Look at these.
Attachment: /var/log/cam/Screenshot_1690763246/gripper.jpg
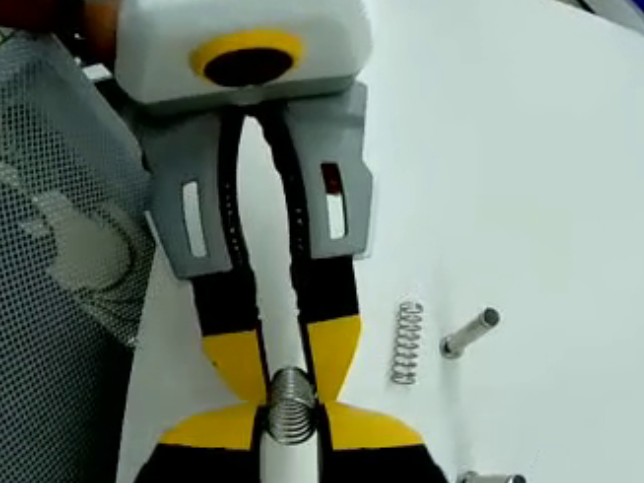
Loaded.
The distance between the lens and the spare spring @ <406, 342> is 25.9 cm.
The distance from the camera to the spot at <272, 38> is 8.4 cm.
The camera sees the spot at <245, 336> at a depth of 14.5 cm.
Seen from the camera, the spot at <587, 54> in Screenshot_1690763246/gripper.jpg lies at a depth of 50.7 cm.
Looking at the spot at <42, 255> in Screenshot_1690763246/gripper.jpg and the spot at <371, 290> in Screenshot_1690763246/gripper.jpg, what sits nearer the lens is the spot at <42, 255> in Screenshot_1690763246/gripper.jpg.
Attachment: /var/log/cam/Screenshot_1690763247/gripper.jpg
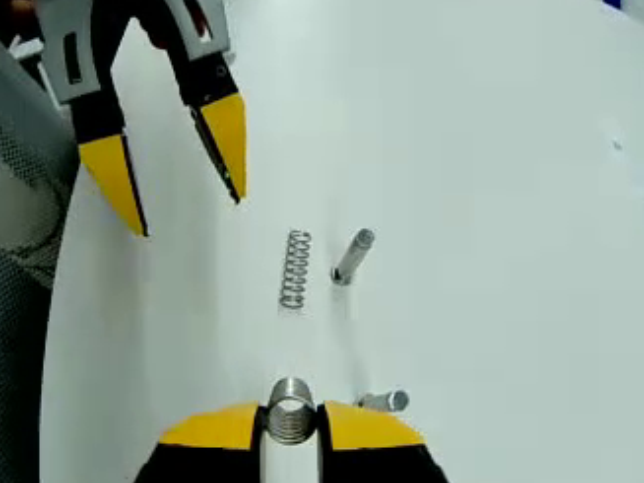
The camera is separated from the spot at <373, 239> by 23.6 cm.
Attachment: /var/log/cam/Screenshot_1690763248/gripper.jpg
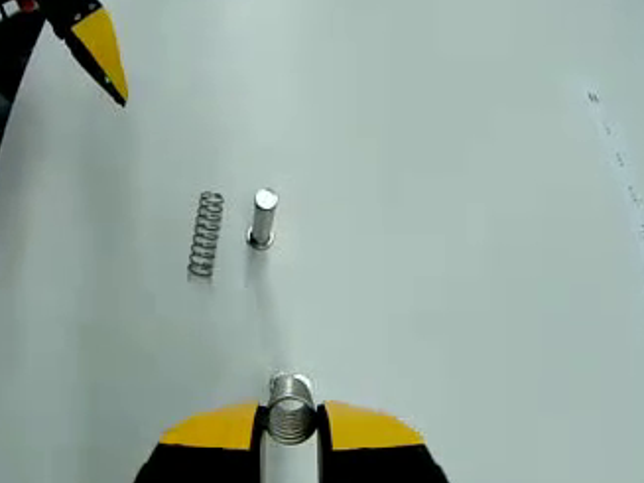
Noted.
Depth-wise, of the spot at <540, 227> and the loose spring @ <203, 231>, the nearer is the loose spring @ <203, 231>.
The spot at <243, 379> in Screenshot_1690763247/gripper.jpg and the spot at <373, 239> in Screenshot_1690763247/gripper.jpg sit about 11.6 cm from each other.
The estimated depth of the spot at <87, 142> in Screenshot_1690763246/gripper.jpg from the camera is 23.9 cm.
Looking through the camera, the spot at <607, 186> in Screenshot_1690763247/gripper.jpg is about 38.7 cm away.
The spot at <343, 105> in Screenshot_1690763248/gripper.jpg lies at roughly 30.9 cm from the camera.
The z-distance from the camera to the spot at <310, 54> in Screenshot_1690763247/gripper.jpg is 38.5 cm.
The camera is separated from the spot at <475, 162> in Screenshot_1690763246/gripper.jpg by 34.8 cm.
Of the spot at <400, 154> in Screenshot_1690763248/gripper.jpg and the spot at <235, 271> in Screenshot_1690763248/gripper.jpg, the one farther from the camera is the spot at <400, 154> in Screenshot_1690763248/gripper.jpg.
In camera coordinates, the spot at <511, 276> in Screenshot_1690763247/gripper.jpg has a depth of 31.1 cm.
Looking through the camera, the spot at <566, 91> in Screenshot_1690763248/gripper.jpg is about 38.3 cm away.
